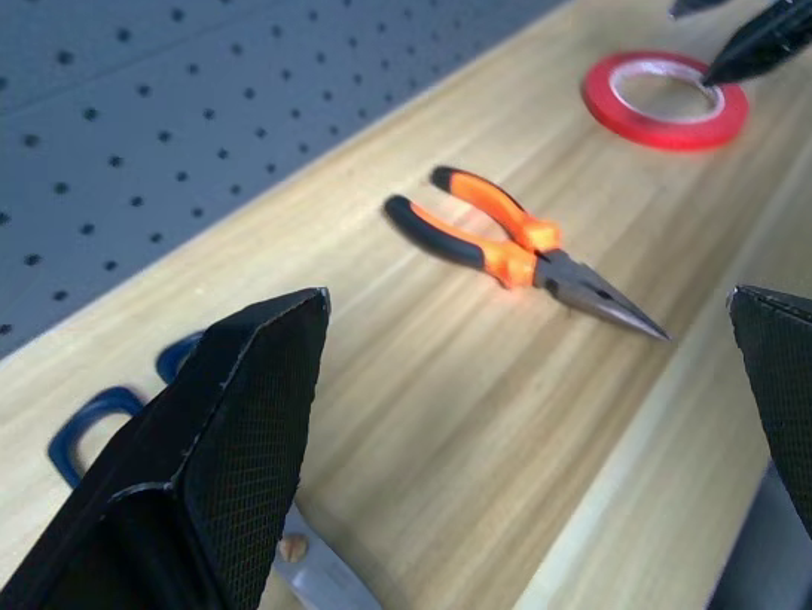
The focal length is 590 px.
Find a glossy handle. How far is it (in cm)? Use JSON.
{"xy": [510, 264], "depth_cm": 29.0}
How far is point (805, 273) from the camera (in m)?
0.31
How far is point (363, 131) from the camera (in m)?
0.38
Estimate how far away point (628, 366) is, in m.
0.27
